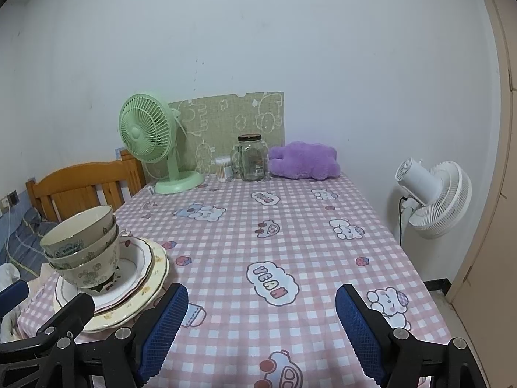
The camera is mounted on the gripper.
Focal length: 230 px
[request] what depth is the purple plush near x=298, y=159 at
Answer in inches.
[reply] About 26.2 in.
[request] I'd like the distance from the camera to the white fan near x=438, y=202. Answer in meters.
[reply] About 0.548 m.
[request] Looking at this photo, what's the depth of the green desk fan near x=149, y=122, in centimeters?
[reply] About 49.9 cm.
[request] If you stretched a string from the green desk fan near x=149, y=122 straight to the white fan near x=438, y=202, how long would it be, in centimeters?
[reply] About 87.1 cm.
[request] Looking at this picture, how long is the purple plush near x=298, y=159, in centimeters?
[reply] About 21.3 cm.
